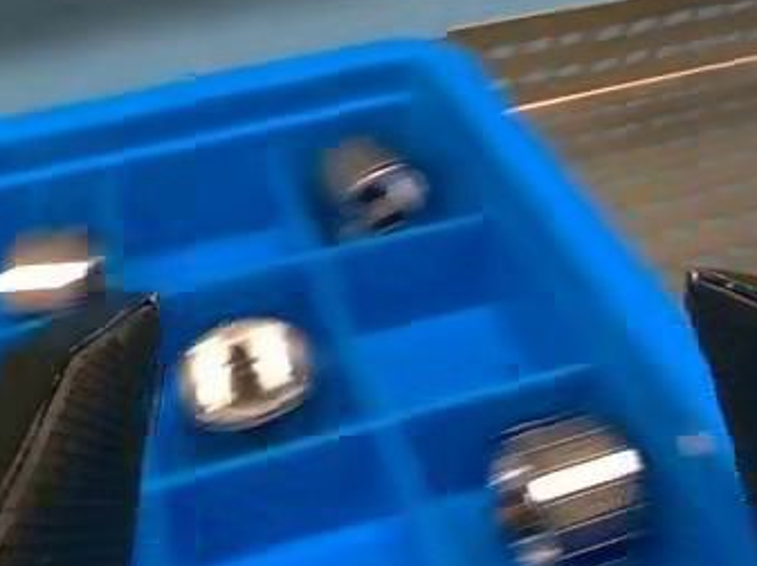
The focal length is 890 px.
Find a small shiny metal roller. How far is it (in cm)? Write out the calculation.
Pixel: (567, 477)
Opposite edges: (500, 517), (645, 486)
Apparent size = sqrt((645 - 500)^2 + (517 - 486)^2) = 148 px
Actual size ≈ 3.2 cm
Distance from the camera = focal length * actual size / apparent size = 890 * 3.2 / 148 = 19.2 cm
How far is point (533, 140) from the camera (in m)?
0.254
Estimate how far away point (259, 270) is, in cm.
23.5
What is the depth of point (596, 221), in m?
0.224
